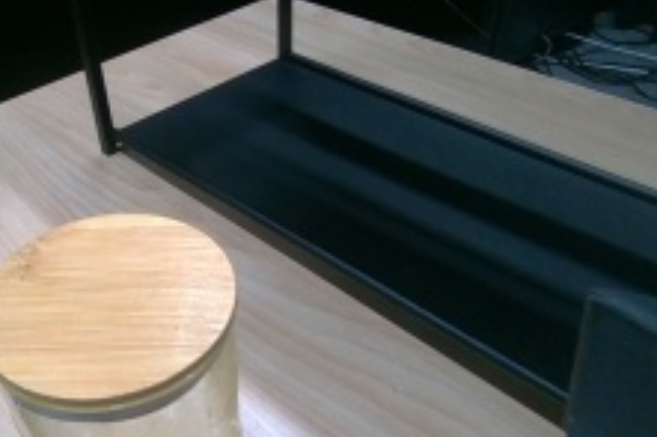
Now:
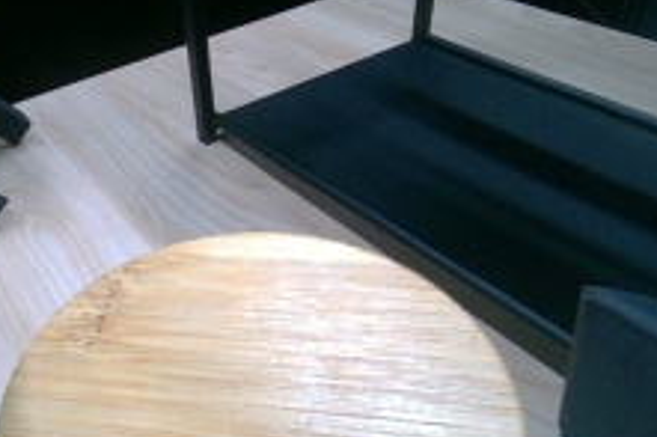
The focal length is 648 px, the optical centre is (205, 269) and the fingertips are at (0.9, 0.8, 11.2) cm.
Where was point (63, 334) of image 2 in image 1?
out of view
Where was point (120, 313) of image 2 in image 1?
[40, 263]
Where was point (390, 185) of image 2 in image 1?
[260, 183]
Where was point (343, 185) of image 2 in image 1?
[221, 185]
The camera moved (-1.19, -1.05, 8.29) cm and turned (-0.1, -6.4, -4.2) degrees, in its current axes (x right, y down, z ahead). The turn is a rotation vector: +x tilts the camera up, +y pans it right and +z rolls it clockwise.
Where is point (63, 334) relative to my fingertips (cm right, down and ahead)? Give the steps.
Same point in image 1: out of view, so can't triangulate
Depth by eye ≈ 9.7 cm
Right of the camera = (x - centre x) · depth / focal length = (63 - 205) · 9.7 / 648 = -2.1 cm
Down from the camera = (y - centre y) · depth / focal length = (334 - 269) · 9.7 / 648 = 1.0 cm
From the fingertips = (right, down, depth) - fingertips = (-2.1, 1.0, 9.7) - (0.9, 0.8, 11.2) = (-3.0, 0.2, -1.5) cm
If I closed now, would that point be between the fingertips? maybe
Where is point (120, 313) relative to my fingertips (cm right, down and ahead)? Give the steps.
Same point in image 1: (40, 263)
Lens distortion: small
Corrected for the turn = (40, 263) rotated by (0.1, 6.4, 4.2) degrees = (116, 253)
Parallax in y = 253 - 313 = -60 px
Pixels from centre = 253 - 269 = -16 px
Depth = (focal length · move down - pixels from centre · move ahead) / parallax = (648 · (-1.05) - (-16) · 8.29) / (-60) = (-680.4 - (-132.64)) / (-60) = -547.76 / (-60) = 9.1 cm
Right of the camera = (x - centre x) · depth / focal length = (120 - 205) · 9.1 / 648 = -1.2 cm
Down from the camera = (y - centre y) · depth / focal length = (313 - 269) · 9.1 / 648 = 0.6 cm
From the fingertips = (right, down, depth) - fingertips = (-1.2, 0.6, 9.1) - (0.9, 0.8, 11.2) = (-2.1, -0.2, -2.1) cm
If I closed now, would that point be between the fingertips? maybe
